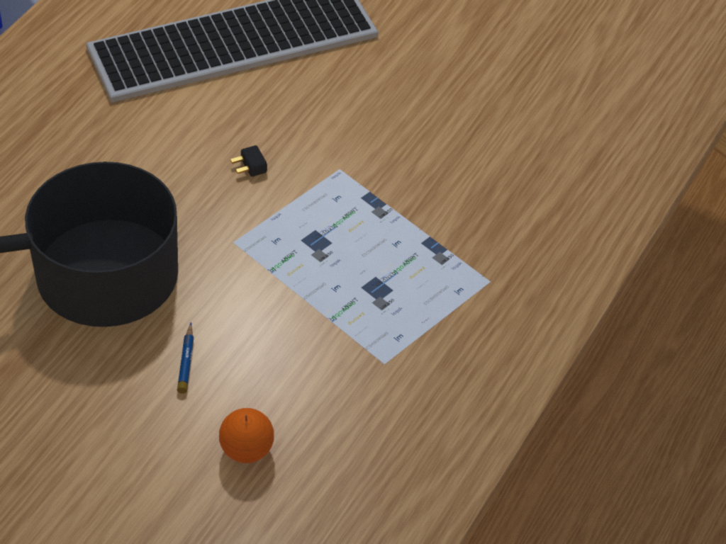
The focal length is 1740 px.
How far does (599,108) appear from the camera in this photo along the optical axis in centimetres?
264.6

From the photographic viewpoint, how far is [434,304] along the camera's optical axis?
7.799ft

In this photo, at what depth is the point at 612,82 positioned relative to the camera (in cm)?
268.4

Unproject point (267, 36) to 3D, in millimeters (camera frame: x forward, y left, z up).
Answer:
(2697, 148, 365)

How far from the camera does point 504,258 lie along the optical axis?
7.997ft

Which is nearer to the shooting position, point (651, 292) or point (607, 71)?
point (607, 71)

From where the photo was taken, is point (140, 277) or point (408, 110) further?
point (408, 110)

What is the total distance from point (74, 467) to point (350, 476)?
1.134 feet

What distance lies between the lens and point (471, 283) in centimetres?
240.5

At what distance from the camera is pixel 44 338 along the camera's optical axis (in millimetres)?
2312

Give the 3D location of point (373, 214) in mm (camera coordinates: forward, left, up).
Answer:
(2483, -15, 82)

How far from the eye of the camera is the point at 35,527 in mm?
2121

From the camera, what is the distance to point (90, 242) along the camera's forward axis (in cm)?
242.2

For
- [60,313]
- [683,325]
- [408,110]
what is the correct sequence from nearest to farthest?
1. [60,313]
2. [408,110]
3. [683,325]

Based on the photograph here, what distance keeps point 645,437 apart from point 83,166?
118.2 cm

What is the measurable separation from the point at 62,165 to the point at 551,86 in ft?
2.47

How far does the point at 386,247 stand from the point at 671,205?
1.395 ft
